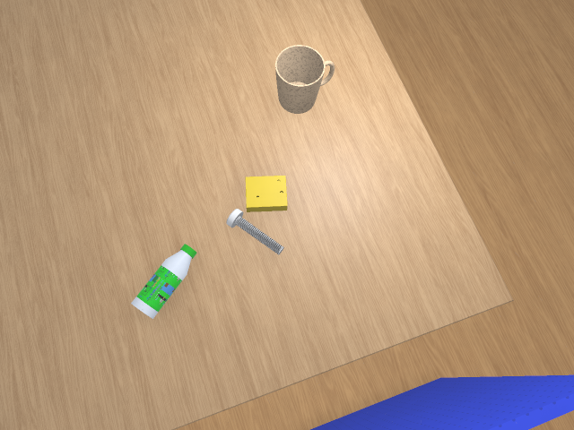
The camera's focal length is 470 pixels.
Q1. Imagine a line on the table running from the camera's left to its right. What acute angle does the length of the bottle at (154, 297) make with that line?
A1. 56°

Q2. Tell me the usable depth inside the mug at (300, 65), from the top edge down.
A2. 109 mm

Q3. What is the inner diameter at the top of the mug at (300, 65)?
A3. 94 mm

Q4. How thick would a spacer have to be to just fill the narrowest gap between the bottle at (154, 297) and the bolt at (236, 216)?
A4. 81 mm

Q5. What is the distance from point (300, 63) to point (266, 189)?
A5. 288 mm

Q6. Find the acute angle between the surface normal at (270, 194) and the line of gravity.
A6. 0°

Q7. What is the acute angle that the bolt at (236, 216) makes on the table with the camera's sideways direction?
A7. 36°

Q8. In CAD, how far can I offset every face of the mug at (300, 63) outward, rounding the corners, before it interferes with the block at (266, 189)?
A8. 159 mm

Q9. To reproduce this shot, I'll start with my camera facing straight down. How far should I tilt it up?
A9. 20°

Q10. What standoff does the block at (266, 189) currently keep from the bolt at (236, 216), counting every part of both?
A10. 10 mm

